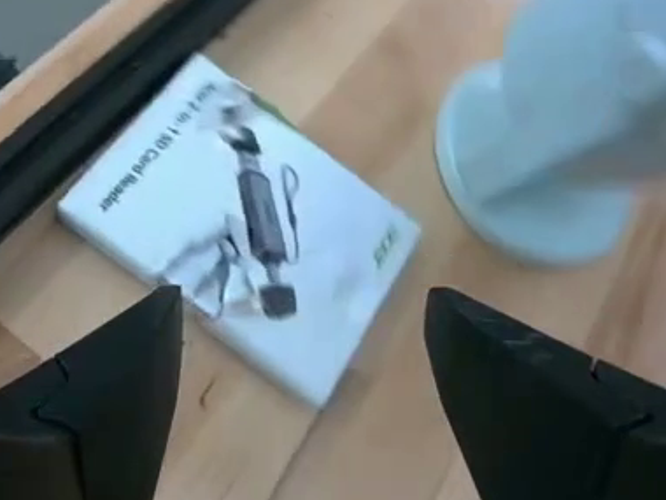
Question: If the gripper wants to steer clear of the jug, which way should it move laterally?
1: right
2: left
Answer: 2

Question: Can you tell me whether the gripper should move up or down in the image to get away from the jug?
1: up
2: down
Answer: 2

